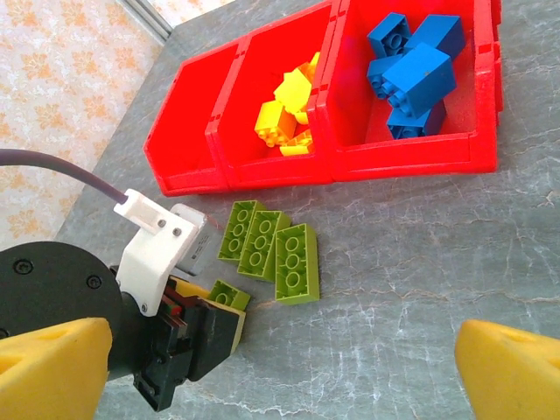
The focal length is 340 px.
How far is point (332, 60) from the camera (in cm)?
28.4
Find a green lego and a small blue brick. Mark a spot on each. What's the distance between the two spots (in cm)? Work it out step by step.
Green lego: pixel (296, 242), depth ~ 30.2 cm
Small blue brick: pixel (389, 37), depth ~ 31.1 cm
Difference in the image plane ~ 20.6 cm
Depth difference = 31.1 - 30.2 = 0.9 cm
Distance = sqrt(difference in the image plane**2 + depth difference**2) = sqrt(20.6**2 + 0.9**2) = 20.6 cm
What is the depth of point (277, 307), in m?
0.303
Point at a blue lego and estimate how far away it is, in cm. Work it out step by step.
Location: (416, 82)
Edges: (401, 59), (438, 101)
Apparent size = sqrt((438 - 401)**2 + (101 - 59)**2) = 56 px
Real size ~ 4.3 cm
Distance from the camera = focal length * real size / apparent size = 340 * 4.3 / 56 = 26.1 cm
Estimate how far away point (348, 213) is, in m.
0.307
